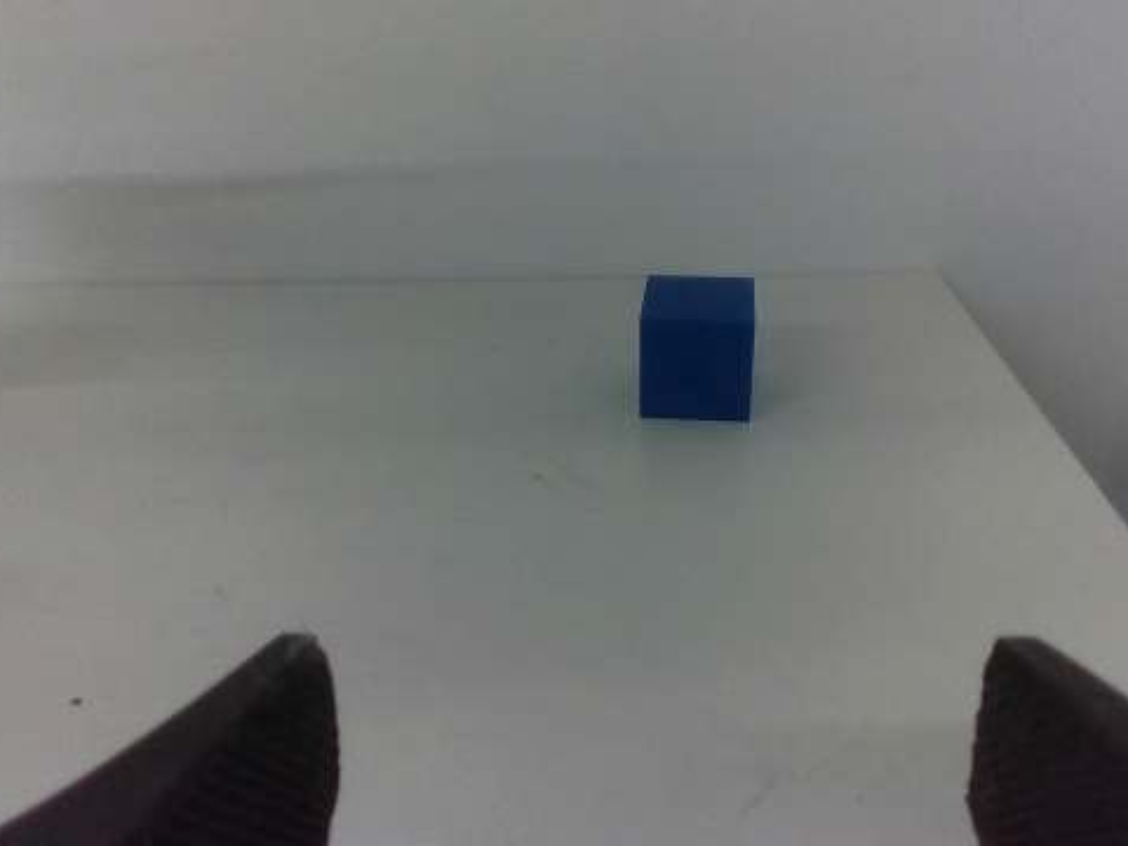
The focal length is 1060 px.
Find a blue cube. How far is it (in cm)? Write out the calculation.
Position in the image: (699, 344)
Endpoints: (694, 420), (699, 279)
Size in pixels = sqrt((699 - 694)^2 + (420 - 279)^2) = 141 px
Actual size: about 6.8 cm
Depth = focal length * actual size / size in pixels = 1060 * 6.8 / 141 = 51.1 cm
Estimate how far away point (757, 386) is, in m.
0.520
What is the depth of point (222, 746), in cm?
8.9
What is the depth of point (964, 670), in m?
0.339
